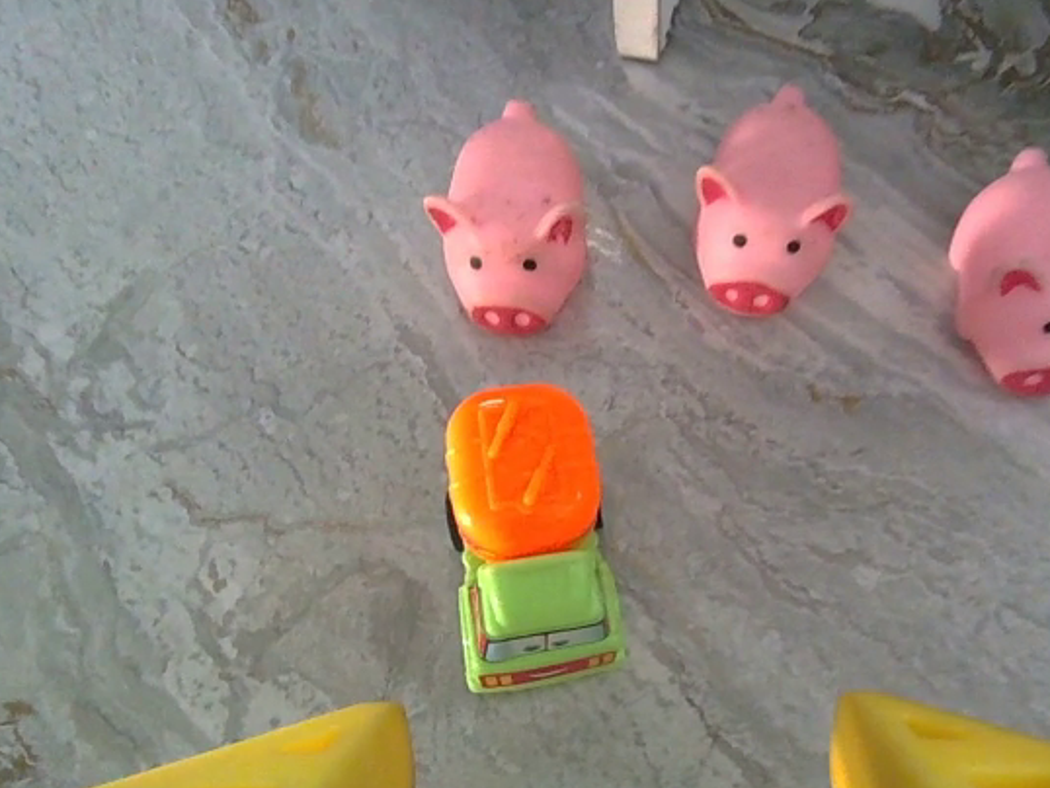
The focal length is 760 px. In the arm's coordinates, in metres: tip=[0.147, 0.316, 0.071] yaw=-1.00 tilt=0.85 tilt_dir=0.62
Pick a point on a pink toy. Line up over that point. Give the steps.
Pink toy: at (1047, 289)
Where the gripper would land: (639, 750)
Offset right in the image ≈ 0.084 m
Offset up in the image ≈ 0.081 m
Image right, in the arm's axes = (cos(yaw), sin(yaw)) = (cos(-1.00), sin(-1.00)) = (0.540, -0.841)
Image up, in the arm's axes = (-sin(yaw), cos(yaw)) = (0.841, 0.540)
Move = offset right × image right + offset up × image up = 0.084 × (0.540, -0.841) + 0.081 × (0.841, 0.540) = (0.113, -0.027) m
New position = tip + move = (0.147, 0.316) + (0.113, -0.027) = (0.260, 0.289) m
Length of the move = √(0.113² + (-0.027)²) = 0.116 m
Already lined up (within 0.02 m)? 0.116 ≥ 0.02, so no
